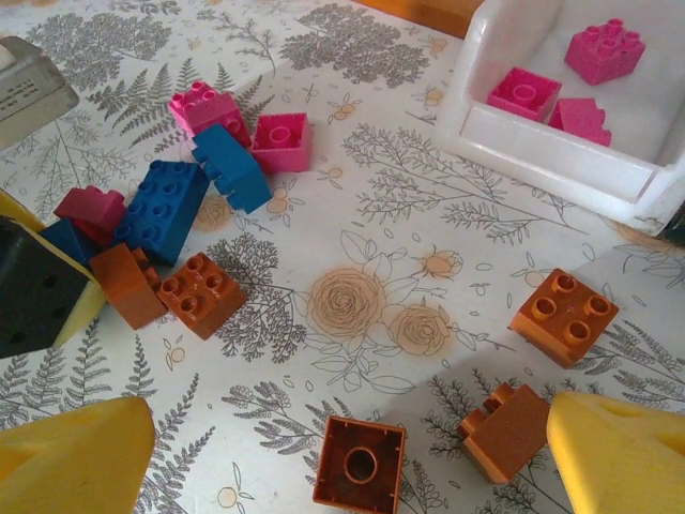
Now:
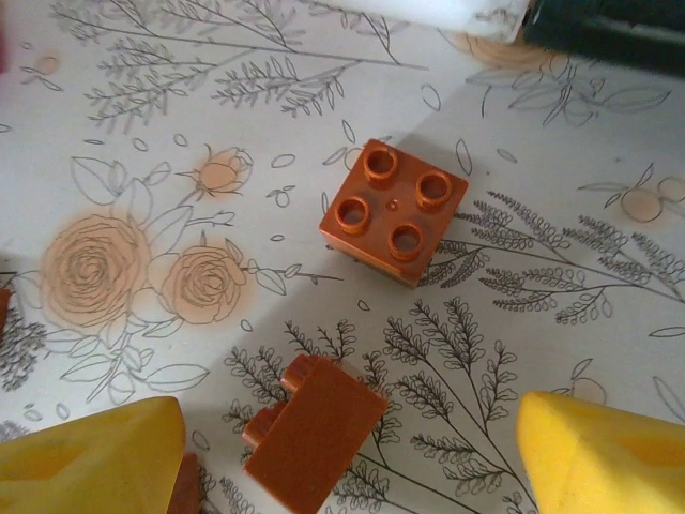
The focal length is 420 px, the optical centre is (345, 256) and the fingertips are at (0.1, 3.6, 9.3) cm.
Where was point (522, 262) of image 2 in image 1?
[645, 372]
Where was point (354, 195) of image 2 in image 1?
[546, 297]
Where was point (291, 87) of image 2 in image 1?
[494, 223]
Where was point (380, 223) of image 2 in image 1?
[560, 318]
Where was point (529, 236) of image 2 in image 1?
[651, 356]
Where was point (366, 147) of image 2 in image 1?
[554, 271]
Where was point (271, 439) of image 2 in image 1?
[484, 427]
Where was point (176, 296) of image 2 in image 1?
[399, 332]
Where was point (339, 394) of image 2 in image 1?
[534, 409]
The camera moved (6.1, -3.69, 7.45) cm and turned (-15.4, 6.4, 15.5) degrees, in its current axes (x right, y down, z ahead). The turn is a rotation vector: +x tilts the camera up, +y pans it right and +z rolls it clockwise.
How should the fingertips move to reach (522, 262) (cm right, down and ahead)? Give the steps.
Same point in image 1: (645, 372)
Lens distortion: small
Corrected for the turn = (645, 372) rotated by (15.4, -6.4, -15.5) degrees = (580, 183)
Shift in y = 183 − 262 = -79 px
Pixels from centre = 183 − 256 = -73 px
Depth = (focal length × move down − pixels from centre × move ahead) ÷ shift = (420 × (-3.69) − (-73) × 7.45) ÷ (-79) = (-1549.8 − (-543.85)) ÷ (-79) = -1005.95 ÷ (-79) = 12.7 cm
Right of the camera = (x − centre x) × depth ÷ focal length = (522 − 345) × 12.7 ÷ 420 = 5.4 cm
Down from the camera = (y − centre y) × depth ÷ focal length = (262 − 256) × 12.7 ÷ 420 = 0.2 cm
From the fingertips = (right, down, depth) − fingertips = (5.4, 0.2, 12.7) − (0.1, 3.6, 9.3) = (5.3, -3.4, 3.4) cm
If I closed now, would that point be between the fingertips? no
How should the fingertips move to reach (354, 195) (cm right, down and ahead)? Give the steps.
Same point in image 1: (546, 297)
Lens distortion: small
Corrected for the turn = (546, 297) rotated by (15.4, -6.4, -15.5) degrees = (484, 137)
Shift in x = 484 − 354 = 130 px
Pixels from centre = 484 − 345 = 139 px
Depth = (focal length × move right − pixels from centre × move ahead) ÷ shift = (420 × 6.1 − 139 × 7.45) ÷ 130 = (2562 − 1035.55) ÷ 130 = 1526.45 ÷ 130 = 11.7 cm
Right of the camera = (x − centre x) × depth ÷ focal length = (354 − 345) × 11.7 ÷ 420 = 0.3 cm
Down from the camera = (y − centre y) × depth ÷ focal length = (195 − 256) × 11.7 ÷ 420 = -1.7 cm
From the fingertips = (right, down, depth) − fingertips = (0.3, -1.7, 11.7) − (0.1, 3.6, 9.3) = (0.2, -5.3, 2.4) cm
If I closed now, would that point be between the fingertips? no
